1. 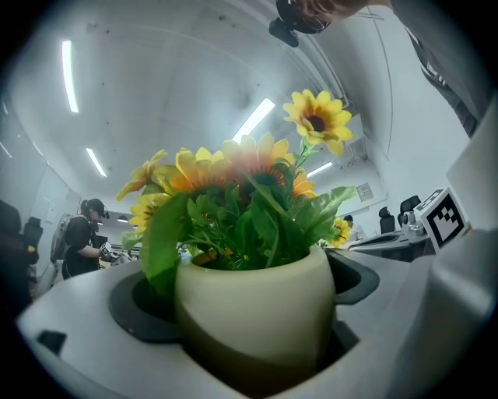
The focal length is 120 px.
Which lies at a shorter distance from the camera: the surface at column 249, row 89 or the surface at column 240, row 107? The surface at column 249, row 89.
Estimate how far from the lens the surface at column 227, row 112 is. Approximately 2.10 metres.
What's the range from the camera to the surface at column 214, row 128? Approximately 2.42 metres.
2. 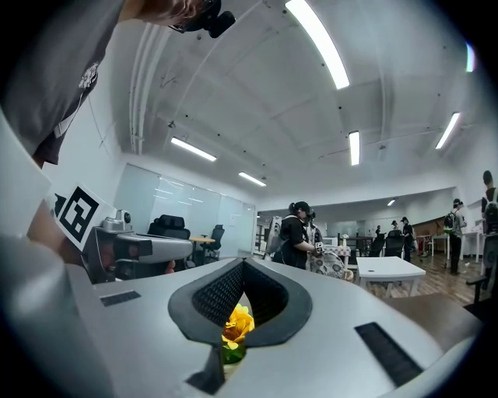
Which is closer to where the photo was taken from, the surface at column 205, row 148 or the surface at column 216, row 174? The surface at column 205, row 148.
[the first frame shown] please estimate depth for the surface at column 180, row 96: Approximately 1.60 metres.
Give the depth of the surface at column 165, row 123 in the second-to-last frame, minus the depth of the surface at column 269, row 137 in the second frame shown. -0.99 metres.
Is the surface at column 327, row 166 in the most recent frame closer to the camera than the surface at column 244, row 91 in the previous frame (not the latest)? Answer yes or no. No.
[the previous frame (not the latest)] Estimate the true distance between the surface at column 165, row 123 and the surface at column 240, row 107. Approximately 1.70 metres.
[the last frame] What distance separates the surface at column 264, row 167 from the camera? Approximately 4.43 metres.
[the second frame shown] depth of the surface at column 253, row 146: Approximately 3.40 metres.
